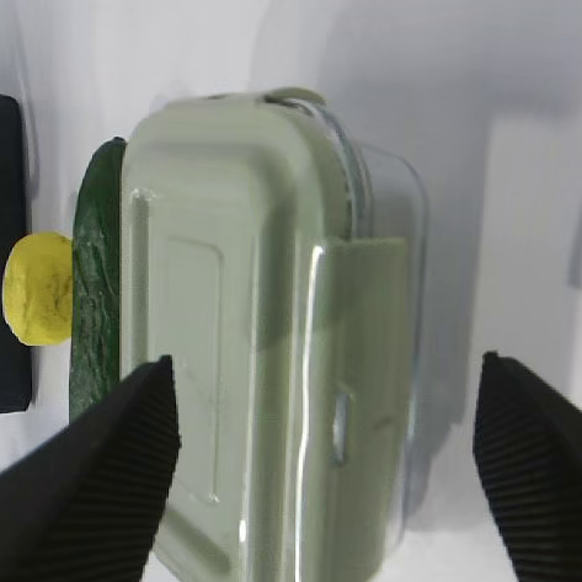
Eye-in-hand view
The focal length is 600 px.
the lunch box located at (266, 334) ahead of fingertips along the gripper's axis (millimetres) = 21
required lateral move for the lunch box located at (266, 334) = left
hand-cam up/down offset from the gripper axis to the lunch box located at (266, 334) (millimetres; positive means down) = -3
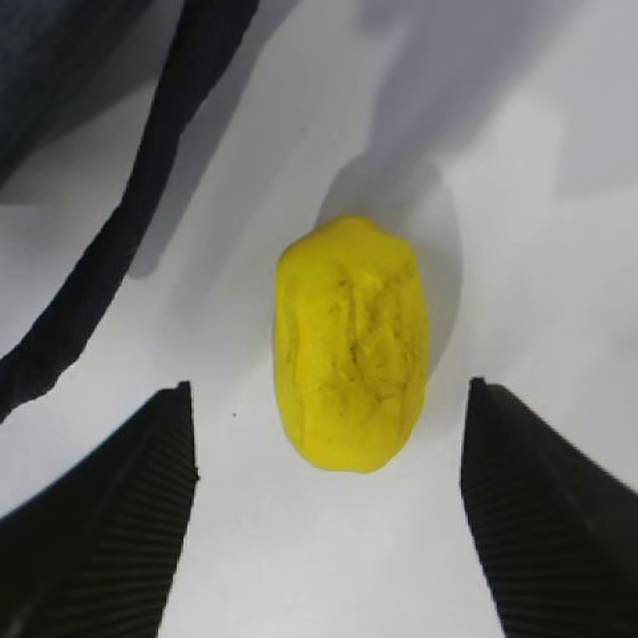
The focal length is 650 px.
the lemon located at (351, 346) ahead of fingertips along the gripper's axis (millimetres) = 50
